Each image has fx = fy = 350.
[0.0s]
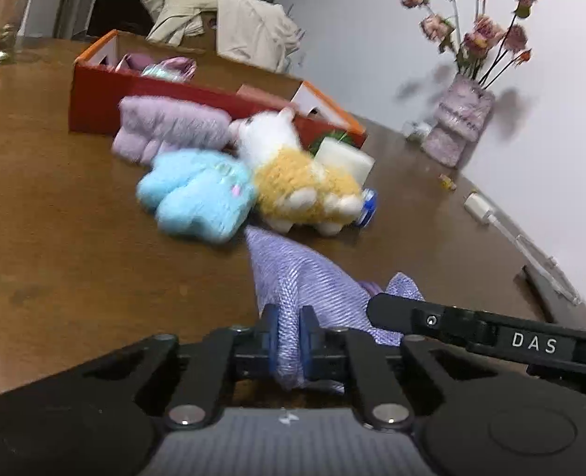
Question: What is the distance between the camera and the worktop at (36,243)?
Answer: The worktop at (36,243) has a depth from the camera of 16.9 centimetres.

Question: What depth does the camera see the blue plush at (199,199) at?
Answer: The blue plush at (199,199) is at a depth of 22.5 centimetres.

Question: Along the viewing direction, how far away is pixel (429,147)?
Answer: Along the camera's viewing axis, pixel (429,147) is 84.7 centimetres out.

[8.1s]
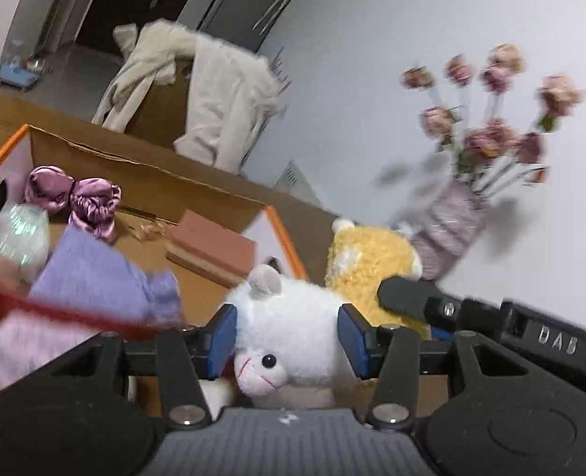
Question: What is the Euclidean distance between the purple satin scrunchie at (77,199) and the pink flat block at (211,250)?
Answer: In the real scene, the purple satin scrunchie at (77,199) and the pink flat block at (211,250) are separated by 15.5 centimetres, point to point.

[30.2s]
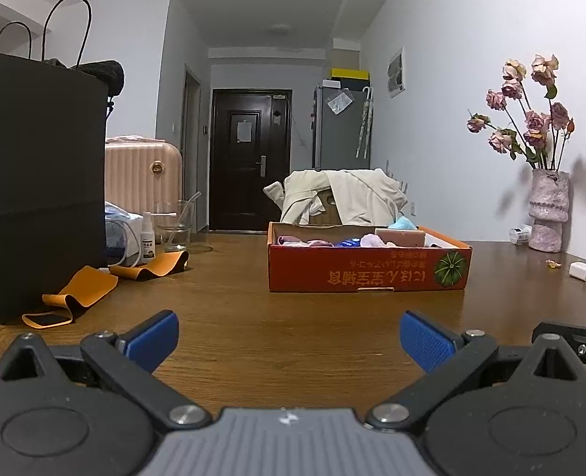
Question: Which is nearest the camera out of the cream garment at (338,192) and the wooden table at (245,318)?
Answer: Between the cream garment at (338,192) and the wooden table at (245,318), the one closer to the camera is the wooden table.

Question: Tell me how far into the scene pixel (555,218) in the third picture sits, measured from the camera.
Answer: The z-distance from the camera to pixel (555,218) in the third picture is 77.8 centimetres.

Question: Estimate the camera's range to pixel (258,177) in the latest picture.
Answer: Pixel (258,177) in the latest picture lies at roughly 497.2 centimetres from the camera.

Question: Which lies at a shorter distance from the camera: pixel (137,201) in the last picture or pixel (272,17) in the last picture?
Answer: Weighing pixel (137,201) in the last picture against pixel (272,17) in the last picture for camera distance, the nearer is pixel (137,201) in the last picture.

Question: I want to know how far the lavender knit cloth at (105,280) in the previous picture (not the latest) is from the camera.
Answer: The lavender knit cloth at (105,280) in the previous picture (not the latest) is at a depth of 24.4 centimetres.

